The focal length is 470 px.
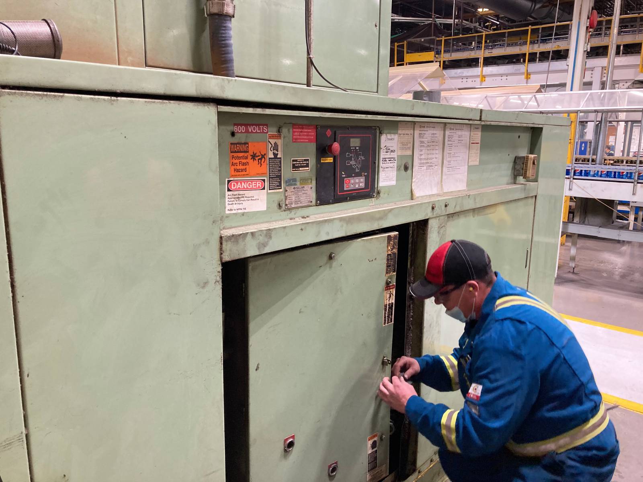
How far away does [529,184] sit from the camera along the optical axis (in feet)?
7.61

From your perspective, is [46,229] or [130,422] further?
[130,422]

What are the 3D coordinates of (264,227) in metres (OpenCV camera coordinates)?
(-0.13, -0.03, 1.08)

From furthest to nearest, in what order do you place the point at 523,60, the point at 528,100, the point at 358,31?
the point at 523,60 > the point at 528,100 > the point at 358,31

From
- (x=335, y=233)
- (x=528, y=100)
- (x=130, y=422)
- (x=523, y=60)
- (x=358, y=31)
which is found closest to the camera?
(x=130, y=422)

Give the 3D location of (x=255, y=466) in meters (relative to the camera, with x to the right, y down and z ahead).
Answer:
(-0.17, 0.60, 1.23)

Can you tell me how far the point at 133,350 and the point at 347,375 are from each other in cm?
78

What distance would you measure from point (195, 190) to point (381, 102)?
0.69 metres

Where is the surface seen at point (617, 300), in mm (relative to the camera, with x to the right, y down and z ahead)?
(2997, 599, 4703)

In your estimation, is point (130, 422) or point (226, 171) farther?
point (226, 171)

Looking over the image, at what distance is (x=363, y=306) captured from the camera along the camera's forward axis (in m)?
1.49

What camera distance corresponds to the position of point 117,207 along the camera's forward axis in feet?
2.60

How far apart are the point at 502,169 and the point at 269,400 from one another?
1565mm

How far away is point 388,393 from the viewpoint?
152 centimetres

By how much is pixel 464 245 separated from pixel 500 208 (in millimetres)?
850

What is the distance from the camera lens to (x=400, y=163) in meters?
1.57

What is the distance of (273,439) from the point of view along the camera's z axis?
1265 millimetres

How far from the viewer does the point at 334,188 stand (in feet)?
4.33

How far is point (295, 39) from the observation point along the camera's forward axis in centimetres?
137

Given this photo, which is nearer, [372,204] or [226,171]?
[226,171]

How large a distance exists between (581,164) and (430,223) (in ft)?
16.5

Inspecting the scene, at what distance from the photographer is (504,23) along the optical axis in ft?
28.7

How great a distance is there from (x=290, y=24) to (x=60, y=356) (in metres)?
1.06
